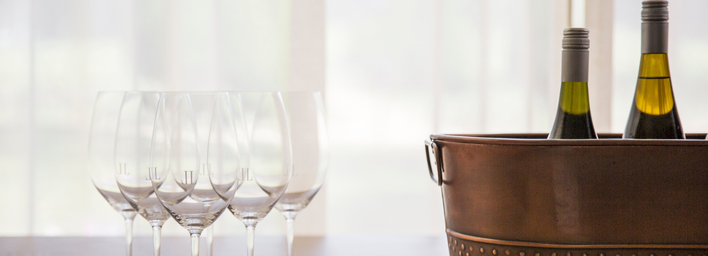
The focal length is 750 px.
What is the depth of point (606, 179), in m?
0.675
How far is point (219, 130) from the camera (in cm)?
69.1
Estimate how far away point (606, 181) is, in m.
0.675
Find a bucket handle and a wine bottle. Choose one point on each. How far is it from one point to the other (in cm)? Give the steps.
Bucket handle: pixel (437, 162), depth ~ 76.7 cm
Wine bottle: pixel (573, 88), depth ~ 89.7 cm
Gap across the image ~ 19.7 cm
Depth gap = 89.7 - 76.7 = 13.0 cm
Straight-line distance = sqrt(gap across the image**2 + depth gap**2) = sqrt(19.7**2 + 13.0**2) = 23.6 cm
